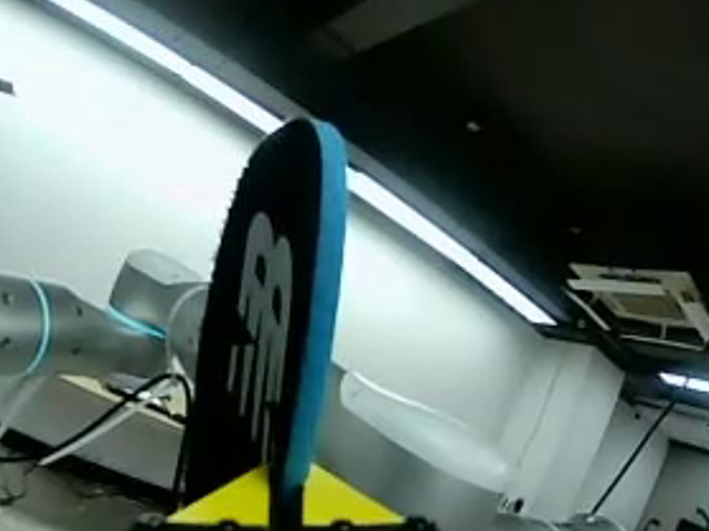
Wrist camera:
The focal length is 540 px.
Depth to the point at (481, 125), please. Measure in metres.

3.58 metres.

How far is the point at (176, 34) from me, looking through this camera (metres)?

2.70 metres.

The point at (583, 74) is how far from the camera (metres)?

2.70 metres.

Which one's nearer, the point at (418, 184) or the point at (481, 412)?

The point at (418, 184).

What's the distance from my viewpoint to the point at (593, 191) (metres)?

3.64 metres.

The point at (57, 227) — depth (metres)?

2.72 metres.

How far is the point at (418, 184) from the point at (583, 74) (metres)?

1.37 metres.

